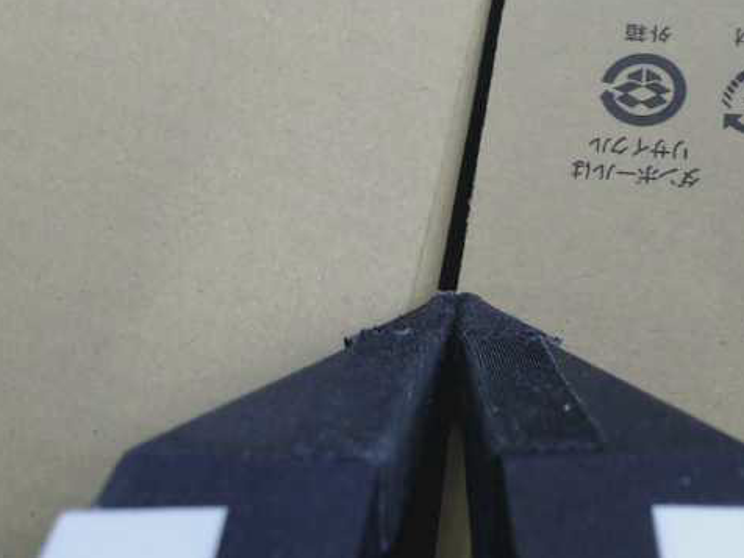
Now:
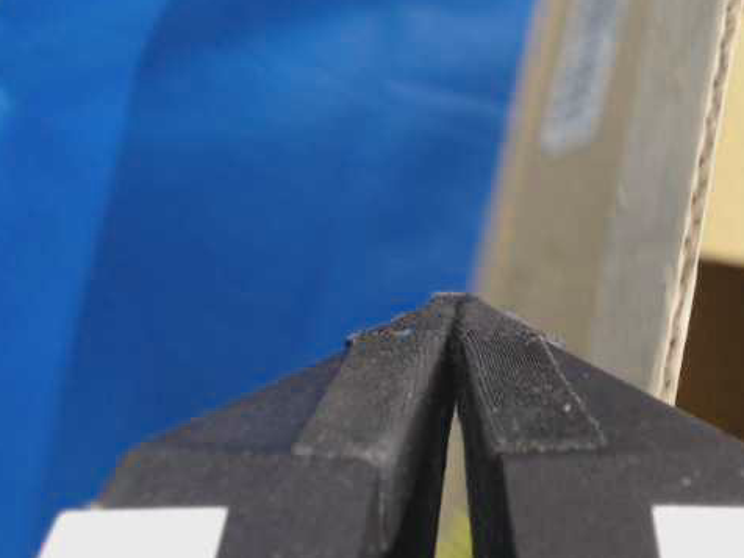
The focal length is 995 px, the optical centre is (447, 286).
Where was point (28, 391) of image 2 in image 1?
out of view
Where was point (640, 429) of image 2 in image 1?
on the gripper
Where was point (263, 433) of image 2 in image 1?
on the gripper
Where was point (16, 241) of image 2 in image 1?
out of view
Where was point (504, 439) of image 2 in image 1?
on the gripper
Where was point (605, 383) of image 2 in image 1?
on the gripper
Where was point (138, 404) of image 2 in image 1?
out of view
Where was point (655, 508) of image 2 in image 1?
on the gripper
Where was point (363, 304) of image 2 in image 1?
hidden
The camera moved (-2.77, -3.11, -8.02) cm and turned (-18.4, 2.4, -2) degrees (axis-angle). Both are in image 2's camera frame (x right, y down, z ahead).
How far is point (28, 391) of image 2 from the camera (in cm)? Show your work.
In image 1: out of view, so can't triangulate
Estimated depth ≈ 30.4 cm
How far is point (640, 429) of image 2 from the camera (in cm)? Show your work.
In image 1: it moves with the camera, so can't triangulate
Estimated depth ≈ 8.7 cm
